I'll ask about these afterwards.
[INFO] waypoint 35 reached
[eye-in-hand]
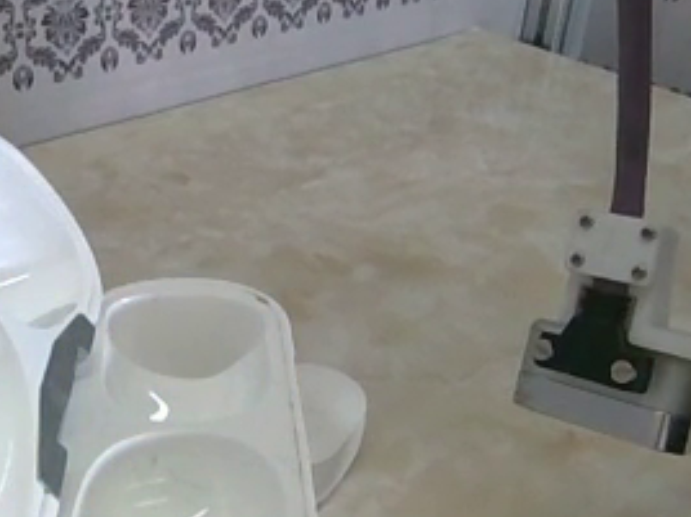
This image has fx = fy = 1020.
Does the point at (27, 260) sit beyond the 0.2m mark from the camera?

No.

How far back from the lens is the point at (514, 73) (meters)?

0.757m.

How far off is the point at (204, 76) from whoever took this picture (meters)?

0.654m.

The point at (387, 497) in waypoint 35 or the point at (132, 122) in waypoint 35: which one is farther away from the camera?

The point at (132, 122) in waypoint 35.

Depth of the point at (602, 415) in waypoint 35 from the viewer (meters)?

0.252m.

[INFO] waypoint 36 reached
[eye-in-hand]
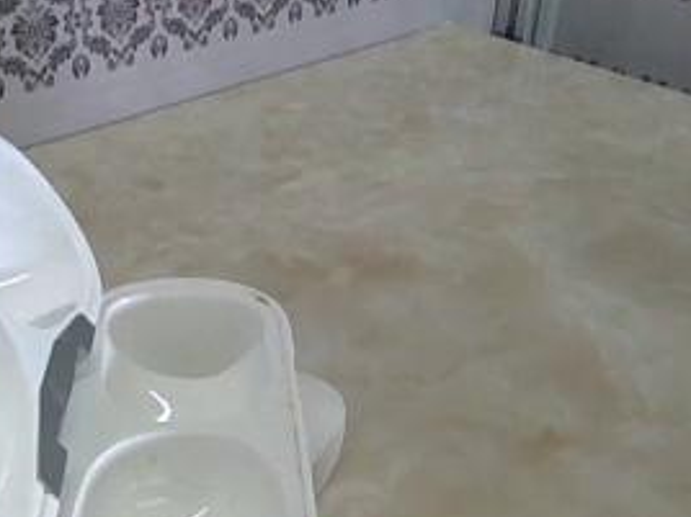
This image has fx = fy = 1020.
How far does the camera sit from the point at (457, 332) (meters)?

0.453m.

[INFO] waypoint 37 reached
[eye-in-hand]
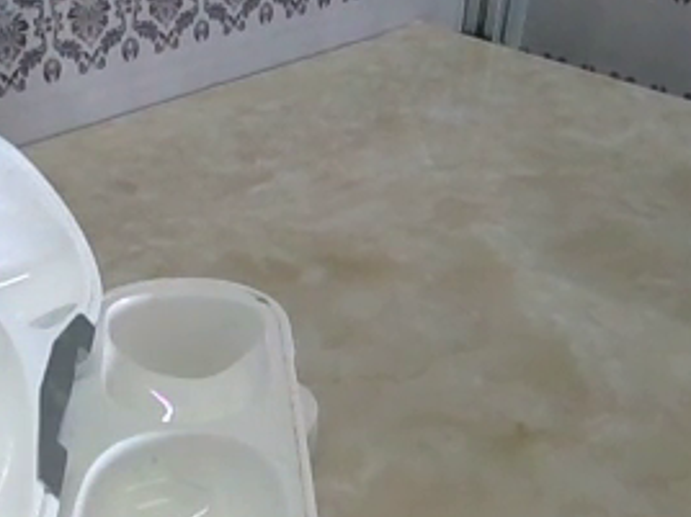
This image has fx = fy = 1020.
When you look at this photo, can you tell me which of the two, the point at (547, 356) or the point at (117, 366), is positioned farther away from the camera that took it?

The point at (547, 356).

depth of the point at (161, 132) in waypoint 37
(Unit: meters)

0.616m.

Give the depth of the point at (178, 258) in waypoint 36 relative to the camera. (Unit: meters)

0.486m.

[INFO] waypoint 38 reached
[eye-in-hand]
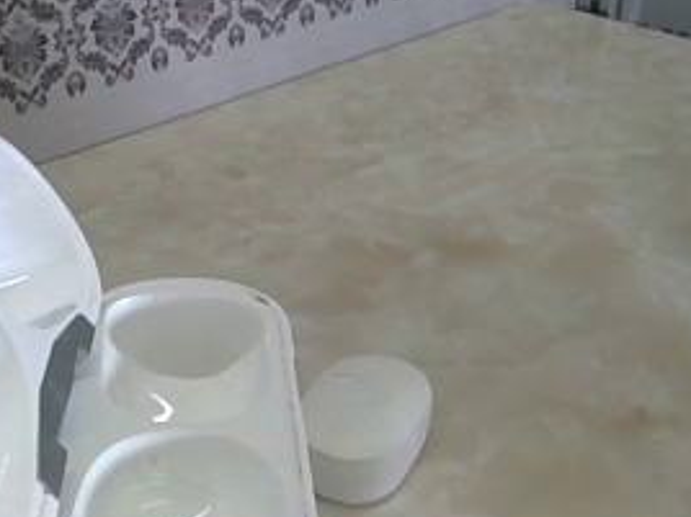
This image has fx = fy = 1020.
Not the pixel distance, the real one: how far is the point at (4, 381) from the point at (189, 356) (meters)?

0.022m.

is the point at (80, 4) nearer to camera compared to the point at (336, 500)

No.

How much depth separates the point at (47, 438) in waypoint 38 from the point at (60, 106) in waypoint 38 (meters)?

0.490m.

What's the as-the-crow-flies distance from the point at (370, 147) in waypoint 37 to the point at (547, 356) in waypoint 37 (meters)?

0.215m.

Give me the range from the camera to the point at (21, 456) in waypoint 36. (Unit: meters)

0.077m.

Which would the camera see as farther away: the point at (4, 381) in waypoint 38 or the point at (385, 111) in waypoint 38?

The point at (385, 111) in waypoint 38.

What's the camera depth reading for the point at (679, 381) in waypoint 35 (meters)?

0.247m.

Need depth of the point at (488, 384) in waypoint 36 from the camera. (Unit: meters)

0.423m.

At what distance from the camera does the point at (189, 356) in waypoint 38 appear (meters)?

0.095m.

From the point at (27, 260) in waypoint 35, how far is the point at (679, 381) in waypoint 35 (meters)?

0.190m.

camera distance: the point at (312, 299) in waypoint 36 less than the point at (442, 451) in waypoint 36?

No.

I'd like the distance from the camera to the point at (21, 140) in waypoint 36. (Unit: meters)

0.576m.

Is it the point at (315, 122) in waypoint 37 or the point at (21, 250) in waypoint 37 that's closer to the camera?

The point at (21, 250) in waypoint 37.

